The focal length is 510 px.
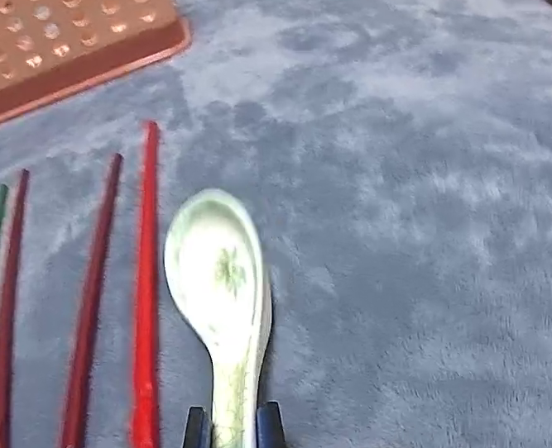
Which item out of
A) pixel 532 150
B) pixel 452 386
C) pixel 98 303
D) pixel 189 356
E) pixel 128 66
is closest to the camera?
pixel 452 386

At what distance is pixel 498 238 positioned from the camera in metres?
0.170

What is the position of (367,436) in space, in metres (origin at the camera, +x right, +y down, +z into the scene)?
(0.026, 0.057, 0.130)

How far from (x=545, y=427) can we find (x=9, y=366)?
180 mm

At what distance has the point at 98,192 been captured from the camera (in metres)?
0.222

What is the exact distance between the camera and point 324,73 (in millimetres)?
256

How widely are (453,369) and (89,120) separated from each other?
0.228m

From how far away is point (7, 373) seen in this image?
0.531ft

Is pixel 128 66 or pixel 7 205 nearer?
pixel 7 205

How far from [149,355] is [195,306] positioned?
0.022m

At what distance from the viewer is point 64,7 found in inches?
10.63

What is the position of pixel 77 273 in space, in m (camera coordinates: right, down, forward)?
(-0.078, 0.018, 0.191)

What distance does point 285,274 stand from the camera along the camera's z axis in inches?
6.84

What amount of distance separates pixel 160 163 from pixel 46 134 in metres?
0.096

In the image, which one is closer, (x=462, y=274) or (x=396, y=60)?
(x=462, y=274)

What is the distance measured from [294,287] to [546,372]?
0.086 metres

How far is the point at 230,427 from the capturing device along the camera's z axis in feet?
0.396

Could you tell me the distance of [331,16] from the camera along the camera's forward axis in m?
0.307

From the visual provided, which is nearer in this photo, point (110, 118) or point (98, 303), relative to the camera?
point (98, 303)

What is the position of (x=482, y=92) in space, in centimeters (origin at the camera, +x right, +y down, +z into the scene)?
(9.9, -6.5, 22.9)

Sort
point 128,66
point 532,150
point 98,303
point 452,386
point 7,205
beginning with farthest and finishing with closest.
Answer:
point 128,66 > point 7,205 > point 532,150 > point 98,303 > point 452,386

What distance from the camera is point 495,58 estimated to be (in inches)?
9.90

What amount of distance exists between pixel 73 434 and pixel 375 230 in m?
0.123
